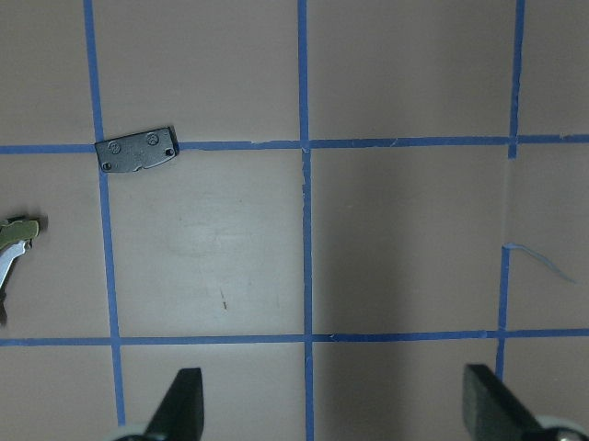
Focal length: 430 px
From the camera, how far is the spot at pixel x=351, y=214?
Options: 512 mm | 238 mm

512 mm

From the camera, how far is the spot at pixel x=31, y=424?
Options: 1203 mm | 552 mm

552 mm

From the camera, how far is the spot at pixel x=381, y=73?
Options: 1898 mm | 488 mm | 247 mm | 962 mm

488 mm

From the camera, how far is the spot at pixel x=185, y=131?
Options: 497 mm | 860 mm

497 mm

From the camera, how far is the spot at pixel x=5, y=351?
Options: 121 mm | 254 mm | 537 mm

537 mm

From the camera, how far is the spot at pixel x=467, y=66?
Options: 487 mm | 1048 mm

487 mm

